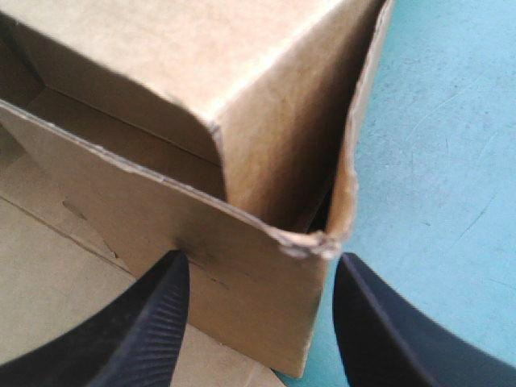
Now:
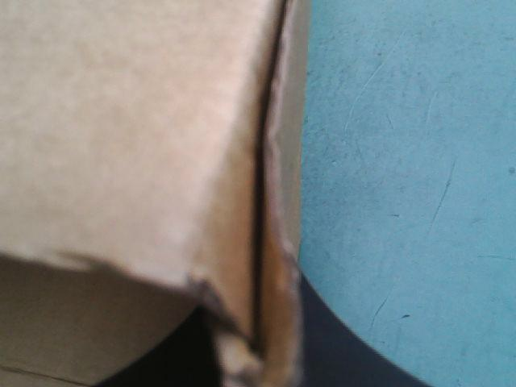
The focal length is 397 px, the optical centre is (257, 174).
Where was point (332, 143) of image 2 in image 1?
[390, 149]
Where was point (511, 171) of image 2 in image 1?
out of view
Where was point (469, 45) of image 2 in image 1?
out of view
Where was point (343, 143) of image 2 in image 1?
[399, 151]
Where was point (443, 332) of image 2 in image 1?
hidden
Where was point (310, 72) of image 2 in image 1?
[389, 84]
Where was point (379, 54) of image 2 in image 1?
[455, 86]
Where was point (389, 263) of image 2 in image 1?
[409, 260]
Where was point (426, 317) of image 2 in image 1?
[427, 312]
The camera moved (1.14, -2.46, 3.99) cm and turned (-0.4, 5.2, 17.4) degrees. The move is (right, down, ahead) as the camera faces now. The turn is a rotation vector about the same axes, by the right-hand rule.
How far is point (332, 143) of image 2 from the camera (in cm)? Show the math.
In image 1: (390, 149)
Lens distortion: small
Corrected for the turn = (390, 149) rotated by (0.4, -5.2, -17.4) degrees = (338, 115)
Disparity in y = 115 - 143 = -28 px
Pixels from centre = 115 - 174 = -59 px
Depth = (focal length * move down - pixels from centre * move ahead) / disparity = (397 * (-2.46) - (-59) * 3.99) / (-28) = (-976.62 - (-235.41)) / (-28) = -741.21 / (-28) = 26.5 cm
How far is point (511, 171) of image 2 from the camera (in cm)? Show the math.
In image 1: out of view, so can't triangulate
Estimated depth ≈ 23.8 cm
